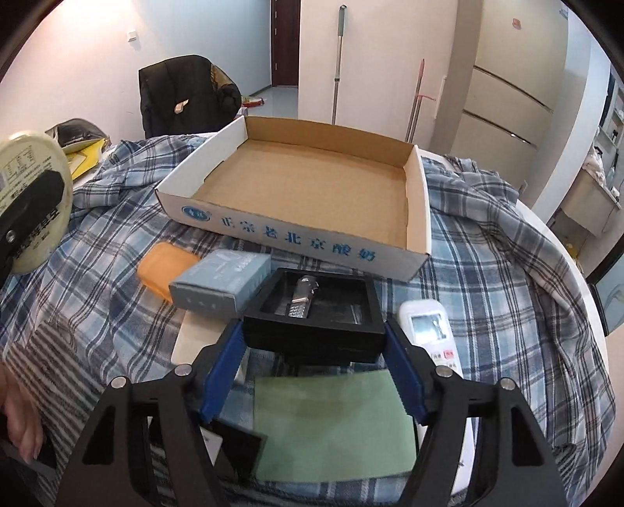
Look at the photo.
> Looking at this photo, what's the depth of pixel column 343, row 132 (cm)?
27.3 cm, roughly.
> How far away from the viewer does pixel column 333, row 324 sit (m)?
Pixel column 333, row 324 sits about 0.107 m away.
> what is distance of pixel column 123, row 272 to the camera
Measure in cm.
Looks like 17.3 cm.
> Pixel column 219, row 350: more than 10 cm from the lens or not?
no
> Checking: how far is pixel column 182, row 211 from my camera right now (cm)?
About 19.2 cm.
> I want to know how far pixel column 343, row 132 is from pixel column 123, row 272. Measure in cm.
Estimated: 29.4 cm.
